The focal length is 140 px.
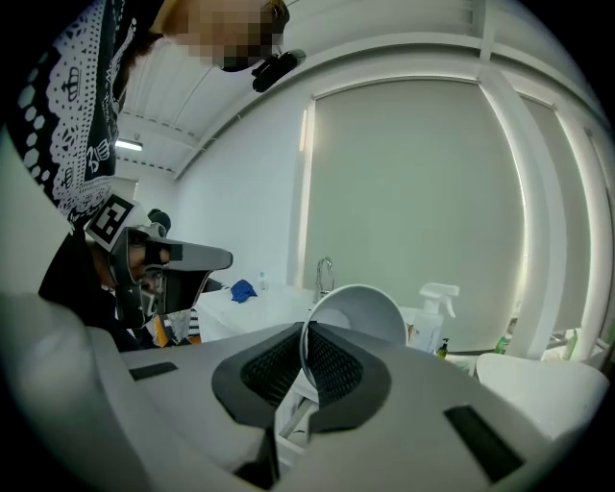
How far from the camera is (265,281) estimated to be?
3.028ft

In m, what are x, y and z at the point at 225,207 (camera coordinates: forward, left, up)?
(1.375, 0.874, 0.470)

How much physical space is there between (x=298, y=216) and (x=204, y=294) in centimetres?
77.2

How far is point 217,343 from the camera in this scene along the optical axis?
2.50 inches

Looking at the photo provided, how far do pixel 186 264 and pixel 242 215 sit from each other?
1.21m

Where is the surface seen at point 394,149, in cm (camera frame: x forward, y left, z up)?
(74.8, -57.6, 67.4)

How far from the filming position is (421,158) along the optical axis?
670 mm

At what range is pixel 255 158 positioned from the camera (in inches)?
46.25

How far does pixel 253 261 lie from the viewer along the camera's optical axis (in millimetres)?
1109

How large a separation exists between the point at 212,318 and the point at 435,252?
45.08 inches

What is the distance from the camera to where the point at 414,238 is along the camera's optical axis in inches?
28.20

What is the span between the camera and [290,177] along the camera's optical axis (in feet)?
3.12

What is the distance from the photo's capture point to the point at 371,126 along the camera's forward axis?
810 millimetres

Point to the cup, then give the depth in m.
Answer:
(360, 307), 0.123 m

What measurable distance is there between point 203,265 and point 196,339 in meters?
1.22

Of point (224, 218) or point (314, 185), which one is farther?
point (224, 218)

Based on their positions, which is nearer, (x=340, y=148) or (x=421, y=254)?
(x=421, y=254)

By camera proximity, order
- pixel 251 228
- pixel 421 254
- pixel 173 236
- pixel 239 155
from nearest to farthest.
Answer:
pixel 421 254
pixel 251 228
pixel 239 155
pixel 173 236
